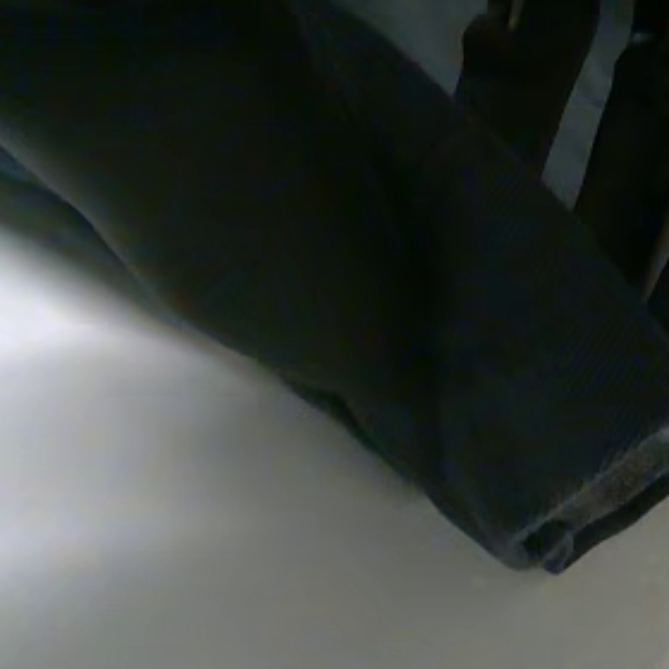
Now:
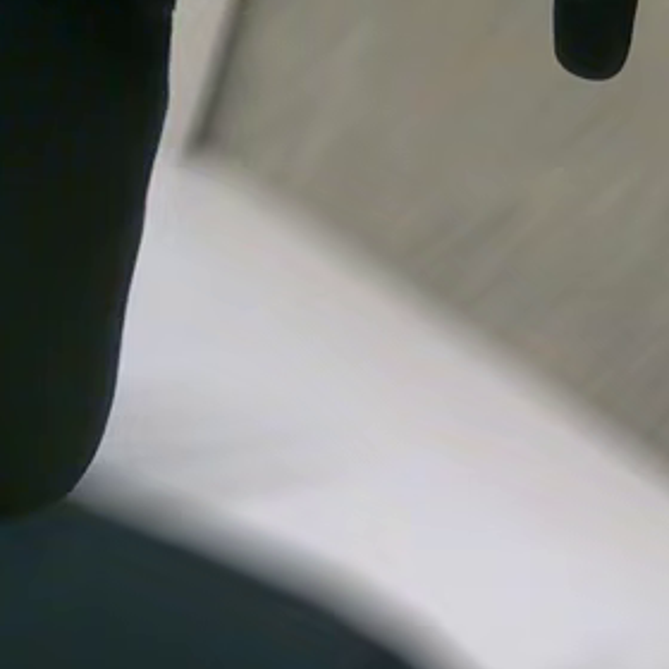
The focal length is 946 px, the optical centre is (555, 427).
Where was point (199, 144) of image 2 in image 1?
out of view
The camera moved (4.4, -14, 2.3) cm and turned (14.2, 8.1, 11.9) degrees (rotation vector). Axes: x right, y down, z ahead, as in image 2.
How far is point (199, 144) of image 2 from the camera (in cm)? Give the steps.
Same point in image 1: out of view, so can't triangulate
Estimated depth ≈ 91.3 cm
